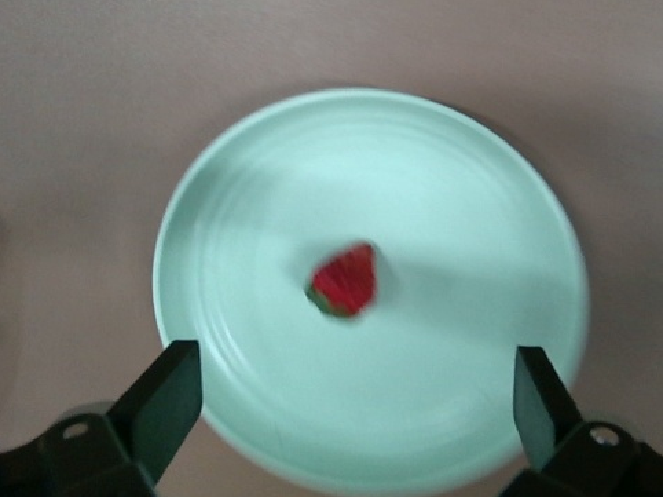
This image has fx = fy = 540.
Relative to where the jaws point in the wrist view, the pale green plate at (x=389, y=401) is 64 mm down.
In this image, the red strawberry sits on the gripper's left.
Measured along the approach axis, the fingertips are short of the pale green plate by 105 mm.
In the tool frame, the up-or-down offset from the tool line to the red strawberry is 4 mm up.
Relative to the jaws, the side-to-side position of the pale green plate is 9 mm to the right.
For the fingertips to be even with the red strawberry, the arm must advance 74 mm.
